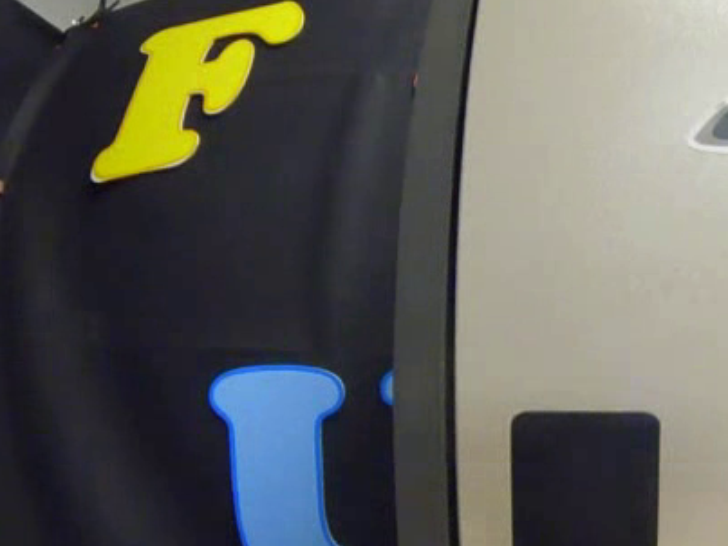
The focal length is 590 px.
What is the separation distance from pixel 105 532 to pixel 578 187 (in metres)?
0.722

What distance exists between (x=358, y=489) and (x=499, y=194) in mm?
476

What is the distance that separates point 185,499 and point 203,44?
661 millimetres

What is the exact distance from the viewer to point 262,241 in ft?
2.151

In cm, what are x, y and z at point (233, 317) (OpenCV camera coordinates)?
(-14.3, 4.7, 64.1)

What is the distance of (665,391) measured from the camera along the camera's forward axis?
12.3 centimetres

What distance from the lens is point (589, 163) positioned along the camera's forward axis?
0.146 metres

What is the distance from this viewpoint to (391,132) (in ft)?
2.153

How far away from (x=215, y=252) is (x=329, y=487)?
1.050 feet

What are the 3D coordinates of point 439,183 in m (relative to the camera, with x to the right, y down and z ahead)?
(0.019, -0.027, 0.157)

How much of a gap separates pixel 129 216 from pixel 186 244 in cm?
12.0

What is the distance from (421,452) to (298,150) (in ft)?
1.930

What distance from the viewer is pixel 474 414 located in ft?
0.454

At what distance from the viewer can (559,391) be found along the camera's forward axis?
13.3 centimetres

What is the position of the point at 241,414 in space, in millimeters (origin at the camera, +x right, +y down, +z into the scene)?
(-136, 160, 606)

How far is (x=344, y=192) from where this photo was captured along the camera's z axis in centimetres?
64.4

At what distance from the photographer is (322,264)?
2.051ft

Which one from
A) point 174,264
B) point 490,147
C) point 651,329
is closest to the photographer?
point 651,329

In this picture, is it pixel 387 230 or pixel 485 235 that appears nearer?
pixel 485 235

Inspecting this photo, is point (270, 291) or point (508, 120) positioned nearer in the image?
point (508, 120)

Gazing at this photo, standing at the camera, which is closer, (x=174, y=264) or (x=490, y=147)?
(x=490, y=147)

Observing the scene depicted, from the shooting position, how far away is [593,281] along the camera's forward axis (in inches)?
5.39

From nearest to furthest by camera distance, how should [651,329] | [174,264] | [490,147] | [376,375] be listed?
[651,329] → [490,147] → [376,375] → [174,264]
